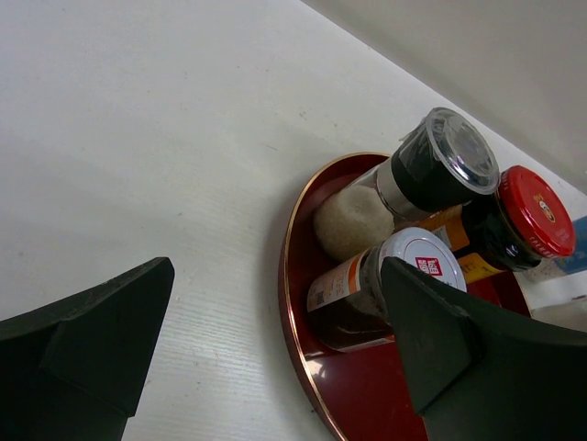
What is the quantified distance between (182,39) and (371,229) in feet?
0.804

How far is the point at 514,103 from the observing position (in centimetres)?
58.7

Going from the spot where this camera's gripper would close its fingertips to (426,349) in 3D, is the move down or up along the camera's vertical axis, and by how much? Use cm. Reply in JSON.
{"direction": "down", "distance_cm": 2.0}

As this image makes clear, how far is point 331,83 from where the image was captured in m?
0.422

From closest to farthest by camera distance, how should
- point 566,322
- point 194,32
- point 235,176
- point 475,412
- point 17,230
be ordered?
point 475,412, point 17,230, point 235,176, point 194,32, point 566,322

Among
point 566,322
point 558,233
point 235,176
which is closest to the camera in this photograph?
point 558,233

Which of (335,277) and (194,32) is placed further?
(194,32)

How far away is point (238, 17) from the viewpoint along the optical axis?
38.7 cm

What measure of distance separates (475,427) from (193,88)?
30.9 cm

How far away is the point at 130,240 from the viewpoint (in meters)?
0.229

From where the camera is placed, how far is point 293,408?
0.770 ft

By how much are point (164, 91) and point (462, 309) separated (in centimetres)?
28.3

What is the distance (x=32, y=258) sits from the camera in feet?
0.648

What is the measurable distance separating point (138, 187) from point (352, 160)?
193 mm

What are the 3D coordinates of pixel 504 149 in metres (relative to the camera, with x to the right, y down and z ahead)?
(0.375, -0.131, 0.610)

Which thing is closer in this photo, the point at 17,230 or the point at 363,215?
the point at 17,230

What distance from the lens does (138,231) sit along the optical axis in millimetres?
234

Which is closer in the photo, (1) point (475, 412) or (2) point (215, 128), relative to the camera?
(1) point (475, 412)

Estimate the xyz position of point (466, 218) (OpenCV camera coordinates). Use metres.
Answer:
(0.123, -0.005, 0.243)

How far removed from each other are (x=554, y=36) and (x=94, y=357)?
0.646 meters

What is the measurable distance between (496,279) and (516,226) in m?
0.218

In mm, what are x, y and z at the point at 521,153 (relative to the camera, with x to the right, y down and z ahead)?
(421, -128, 634)

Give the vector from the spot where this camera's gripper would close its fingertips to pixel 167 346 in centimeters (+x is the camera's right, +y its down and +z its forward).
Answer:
(-6.7, 5.6, 6.3)

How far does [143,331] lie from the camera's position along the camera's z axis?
0.399 ft

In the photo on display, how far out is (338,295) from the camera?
231 millimetres

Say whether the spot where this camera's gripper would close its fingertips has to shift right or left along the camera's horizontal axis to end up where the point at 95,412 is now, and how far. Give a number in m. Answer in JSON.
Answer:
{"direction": "left", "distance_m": 0.045}

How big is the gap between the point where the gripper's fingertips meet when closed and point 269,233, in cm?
13.6
